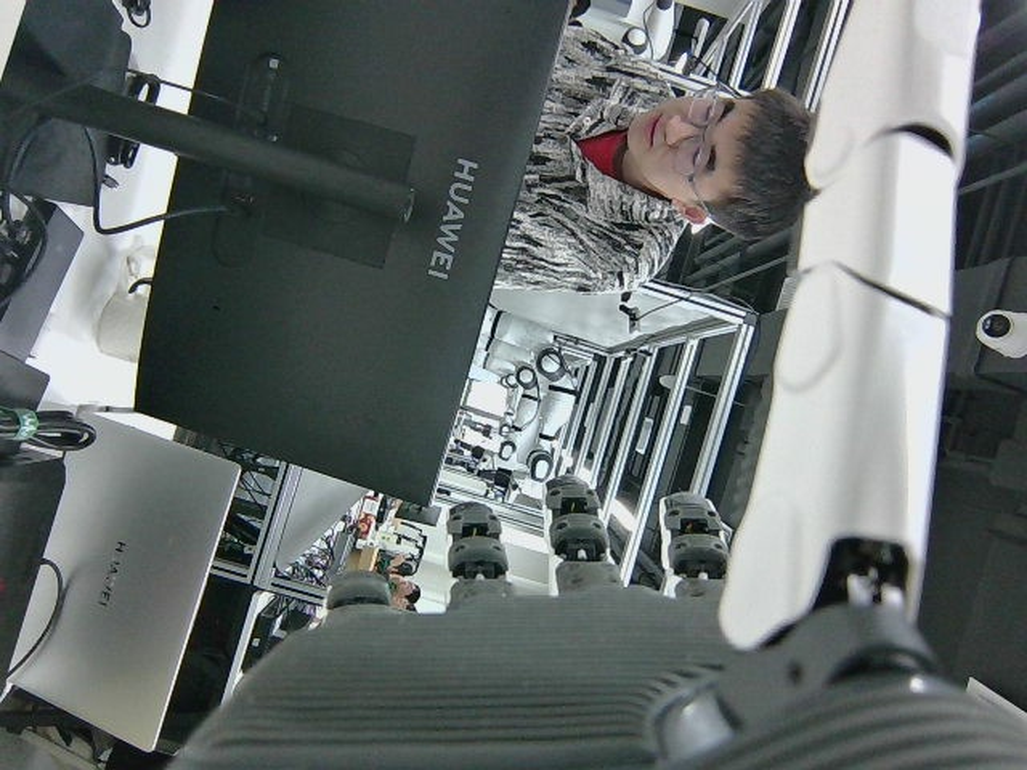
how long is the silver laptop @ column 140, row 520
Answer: 312 millimetres
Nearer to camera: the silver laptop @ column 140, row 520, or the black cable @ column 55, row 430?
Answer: the black cable
